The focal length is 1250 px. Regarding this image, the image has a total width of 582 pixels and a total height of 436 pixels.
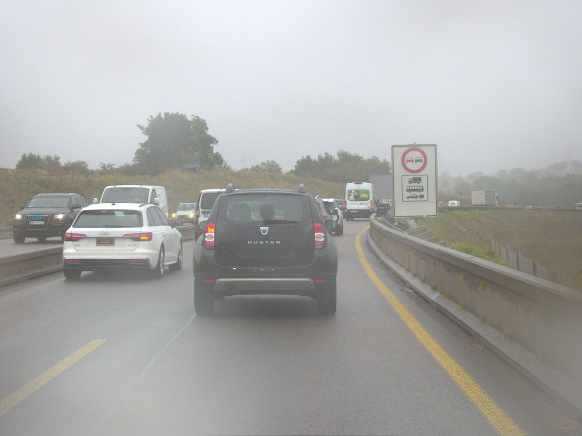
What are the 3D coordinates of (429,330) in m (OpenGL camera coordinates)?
(1.56, -1.25, -14.00)

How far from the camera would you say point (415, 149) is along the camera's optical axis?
1351 inches

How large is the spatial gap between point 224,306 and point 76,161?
7.68 meters

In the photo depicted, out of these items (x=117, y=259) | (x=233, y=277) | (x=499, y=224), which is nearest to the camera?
(x=233, y=277)

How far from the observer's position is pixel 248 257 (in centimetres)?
1492

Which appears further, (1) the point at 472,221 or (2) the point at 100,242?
(1) the point at 472,221

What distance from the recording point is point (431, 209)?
34.3 metres

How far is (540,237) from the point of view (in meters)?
33.8

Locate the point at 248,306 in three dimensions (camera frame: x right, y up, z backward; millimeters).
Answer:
(-510, -1058, -14935)

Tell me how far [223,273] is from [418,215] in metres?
19.9

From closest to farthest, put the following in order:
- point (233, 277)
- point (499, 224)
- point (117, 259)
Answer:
point (233, 277)
point (117, 259)
point (499, 224)

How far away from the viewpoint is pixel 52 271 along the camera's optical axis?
21808 millimetres

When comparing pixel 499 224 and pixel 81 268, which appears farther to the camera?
pixel 499 224

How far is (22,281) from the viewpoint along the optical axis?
21.6 m

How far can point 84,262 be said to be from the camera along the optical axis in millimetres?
21984

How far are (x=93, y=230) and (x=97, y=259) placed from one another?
522 mm

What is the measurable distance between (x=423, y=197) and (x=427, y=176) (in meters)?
0.59

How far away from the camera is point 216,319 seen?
14.9 meters

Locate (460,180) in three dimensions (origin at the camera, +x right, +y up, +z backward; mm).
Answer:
(4661, 1029, -34227)

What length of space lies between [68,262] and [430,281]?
22.8ft

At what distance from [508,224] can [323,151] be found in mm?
5437

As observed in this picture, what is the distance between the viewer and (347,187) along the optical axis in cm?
3453

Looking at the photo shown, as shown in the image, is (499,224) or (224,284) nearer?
(224,284)
